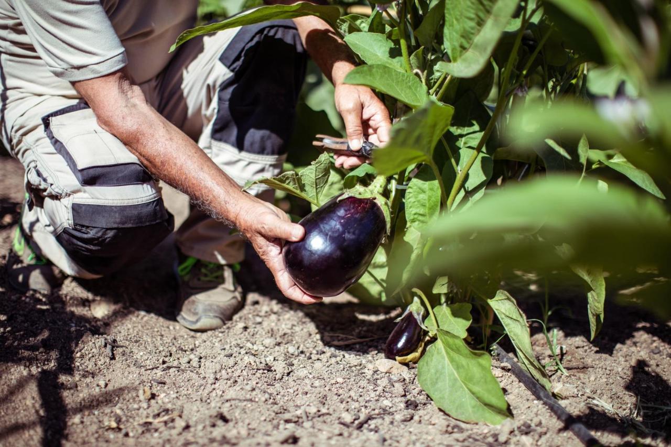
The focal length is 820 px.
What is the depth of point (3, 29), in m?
1.227
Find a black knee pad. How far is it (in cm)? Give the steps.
Position in the image: (260, 88)
Edge pixels: (247, 152), (277, 20)
Apparent span = sqrt((277 - 247)^2 + (152 - 20)^2) = 135 px
True span ≈ 21.9 cm
Distance = focal length * true span / apparent span = 820 * 21.9 / 135 = 133.0 cm
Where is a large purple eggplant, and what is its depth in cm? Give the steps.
Position in the image: (335, 245)
Edge pixels: (299, 285), (374, 200)
Apparent span = sqrt((374 - 299)^2 + (285 - 200)^2) = 113 px
True span ≈ 14.5 cm
Distance = focal length * true span / apparent span = 820 * 14.5 / 113 = 105.2 cm
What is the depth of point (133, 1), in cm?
122.4
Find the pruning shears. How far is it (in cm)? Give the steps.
Position in the image: (342, 146)
Edge pixels: (312, 141), (372, 152)
Apparent span = sqrt((372 - 312)^2 + (152 - 141)^2) = 61 px
True span ≈ 8.5 cm
Distance = focal length * true span / apparent span = 820 * 8.5 / 61 = 114.3 cm
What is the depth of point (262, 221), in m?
1.087
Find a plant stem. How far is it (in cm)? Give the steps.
Position in the image: (491, 119)
Edge pixels: (448, 210), (525, 4)
Apparent span = sqrt((525 - 448)^2 + (210 - 4)^2) = 220 px
True span ≈ 27.1 cm
Distance = focal length * true span / apparent span = 820 * 27.1 / 220 = 101.0 cm
